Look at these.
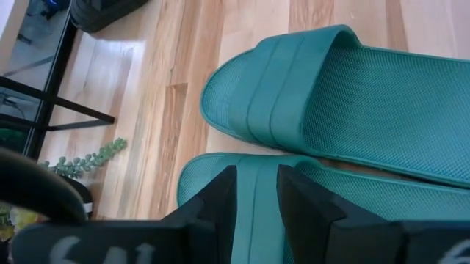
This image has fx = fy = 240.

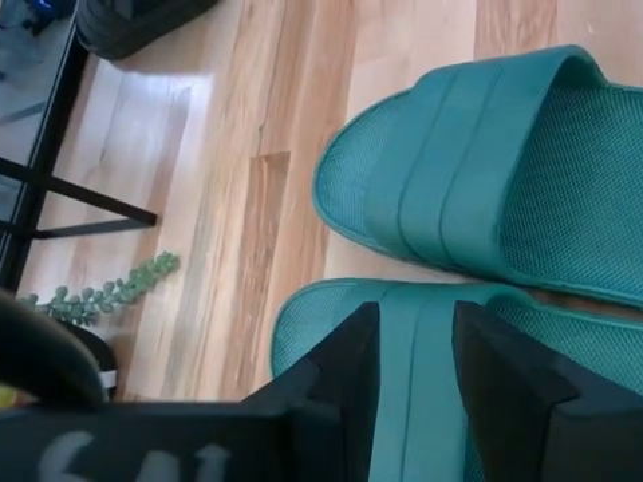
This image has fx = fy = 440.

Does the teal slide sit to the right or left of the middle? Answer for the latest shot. right
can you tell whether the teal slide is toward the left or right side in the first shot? right
